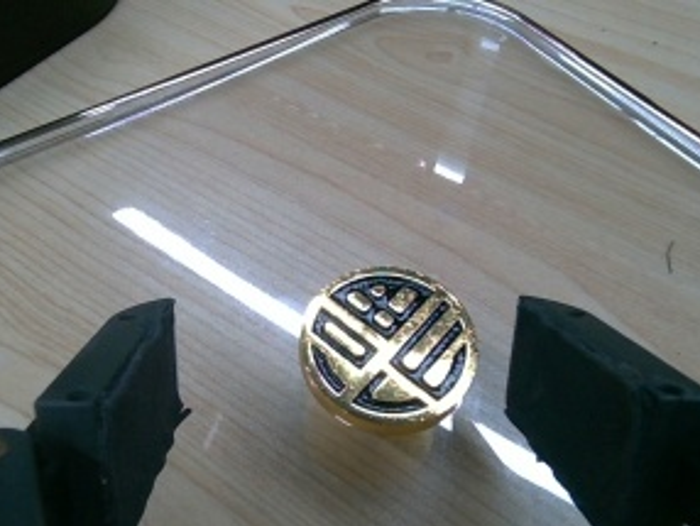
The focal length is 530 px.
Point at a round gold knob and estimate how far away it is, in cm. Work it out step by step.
Pixel: (387, 338)
Endpoints: (299, 349), (476, 349)
Size in pixels = 476 - 299 = 177 px
Physical size ≈ 3.2 cm
Distance from the camera = focal length · physical size / size in pixels = 530 · 3.2 / 177 = 9.6 cm
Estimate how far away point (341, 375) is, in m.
0.094
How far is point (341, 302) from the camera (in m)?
0.102
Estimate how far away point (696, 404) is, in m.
0.063
